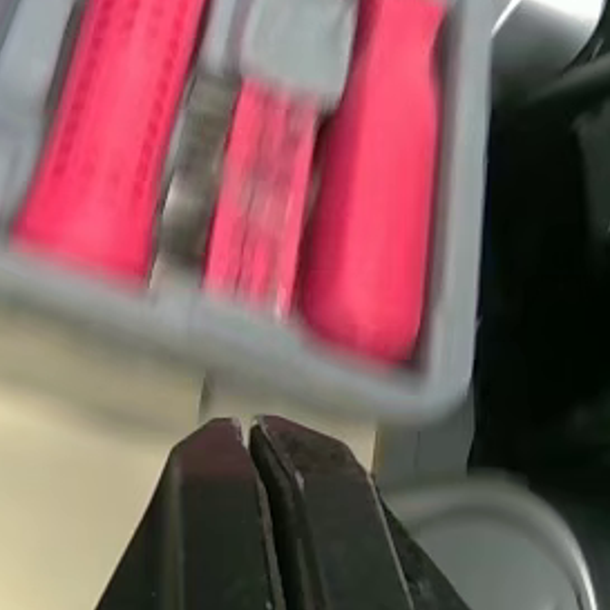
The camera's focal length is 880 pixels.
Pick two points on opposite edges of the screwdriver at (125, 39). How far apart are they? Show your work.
Actual size ≈ 2.2 cm
Edges: (81, 25), (191, 61)
Apparent size = √((191 - 81)² + (61 - 25)²) = 116 px
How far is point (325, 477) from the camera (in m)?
0.07
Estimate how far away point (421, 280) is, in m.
0.16
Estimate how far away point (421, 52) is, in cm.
18.5
